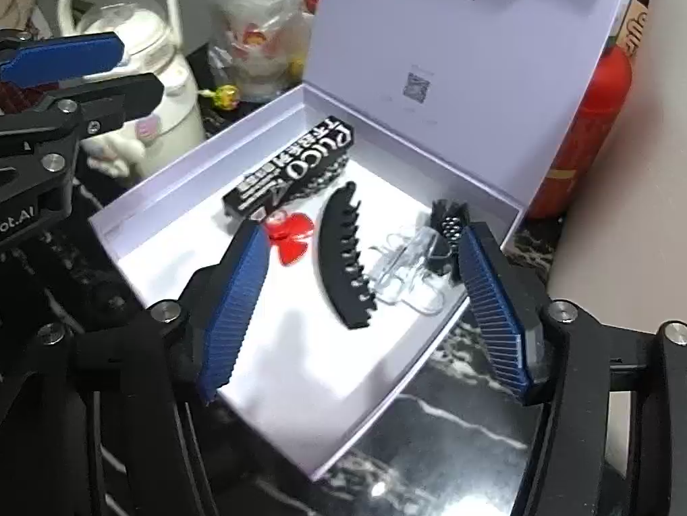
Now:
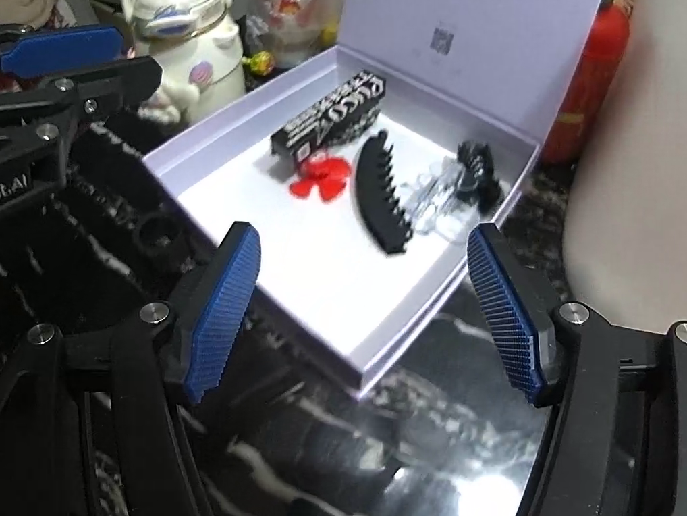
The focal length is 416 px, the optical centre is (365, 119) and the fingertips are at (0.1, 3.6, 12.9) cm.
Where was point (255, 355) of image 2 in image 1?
[208, 431]
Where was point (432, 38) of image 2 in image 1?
[406, 83]
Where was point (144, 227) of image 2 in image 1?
[95, 288]
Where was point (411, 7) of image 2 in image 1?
[382, 47]
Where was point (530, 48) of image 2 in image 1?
[517, 102]
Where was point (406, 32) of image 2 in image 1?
[377, 76]
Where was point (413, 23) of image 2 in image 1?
[384, 65]
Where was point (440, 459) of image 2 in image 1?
out of view
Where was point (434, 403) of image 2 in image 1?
[392, 486]
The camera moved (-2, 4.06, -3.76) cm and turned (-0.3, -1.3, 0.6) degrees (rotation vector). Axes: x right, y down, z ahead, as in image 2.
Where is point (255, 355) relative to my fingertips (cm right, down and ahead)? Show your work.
Match in image 1: (208, 431)
Lens distortion: too large to triangulate
Depth ≈ 23.4 cm
Right of the camera ≈ -7.2 cm
Down from the camera ≈ 15.4 cm
Offset = (right, down, depth) - fingertips = (-7.2, 15.4, 23.4) - (0.1, 3.6, 12.9) = (-7.3, 11.8, 10.5) cm
Between the fingers? no
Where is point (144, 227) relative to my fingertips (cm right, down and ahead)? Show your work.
Match in image 1: (95, 288)
Lens distortion: too large to triangulate
Depth ≈ 27.4 cm
Right of the camera ≈ -16.7 cm
Down from the camera ≈ 8.1 cm
Offset = (right, down, depth) - fingertips = (-16.7, 8.1, 27.4) - (0.1, 3.6, 12.9) = (-16.8, 4.5, 14.5) cm
Between the fingers? no
